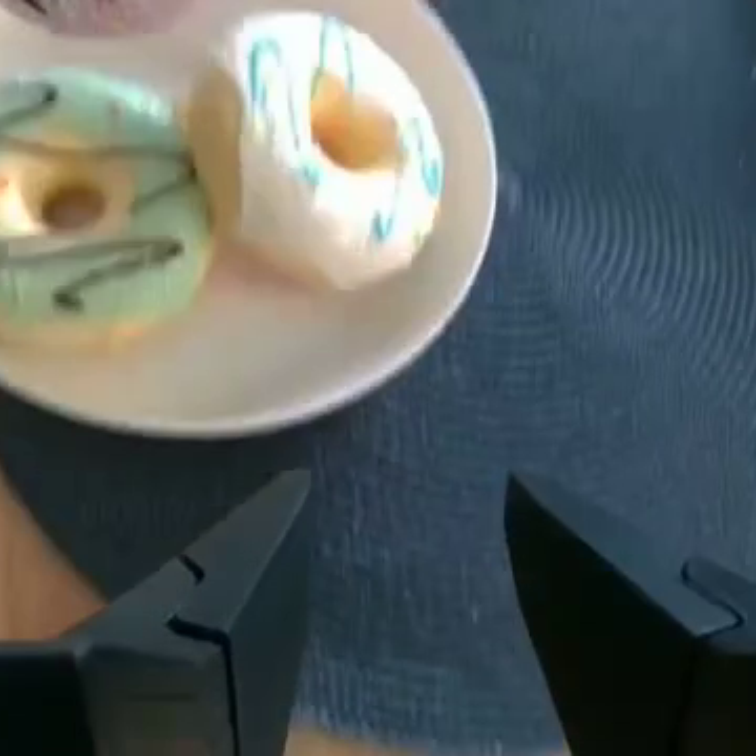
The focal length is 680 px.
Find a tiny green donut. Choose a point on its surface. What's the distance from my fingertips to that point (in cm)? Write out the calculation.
Where the fingertips would meet: at (423, 495), depth: about 10.9 cm
Tiny green donut: at (57, 198), depth: about 19.5 cm
Ahead = object depth - fingertip depth = 19.5 - 10.9 = 8.6 cm
Right of the fingertips: about -9.7 cm
Down from the fingertips: about -7.1 cm
Distance = sqrt(ahead^2 + right^2 + down^2) = sqrt(8.6^2 + (-9.7)^2 + (-7.1)^2) = 14.8 cm
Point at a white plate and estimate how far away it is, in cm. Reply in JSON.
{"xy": [276, 353], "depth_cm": 20.9}
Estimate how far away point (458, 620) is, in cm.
21.0
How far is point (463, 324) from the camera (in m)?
0.24
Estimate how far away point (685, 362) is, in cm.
25.7
